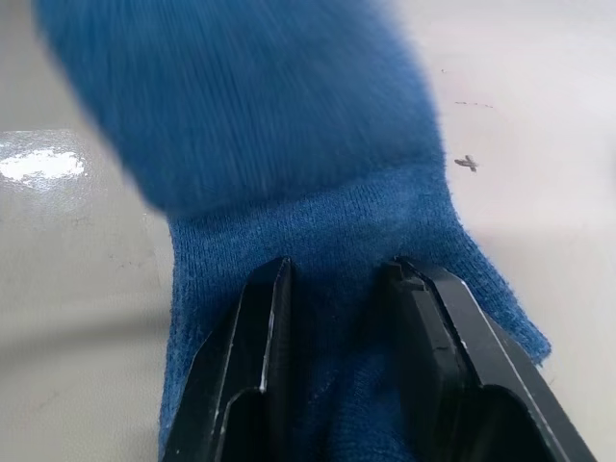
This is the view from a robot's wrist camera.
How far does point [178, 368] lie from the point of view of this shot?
3.4 inches.
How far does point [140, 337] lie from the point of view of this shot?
3.6 inches.
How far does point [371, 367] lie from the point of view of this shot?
3.5 inches.
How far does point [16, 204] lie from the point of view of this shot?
4.1 inches.
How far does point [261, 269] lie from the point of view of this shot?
3.6 inches.
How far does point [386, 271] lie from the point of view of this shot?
3.7 inches.
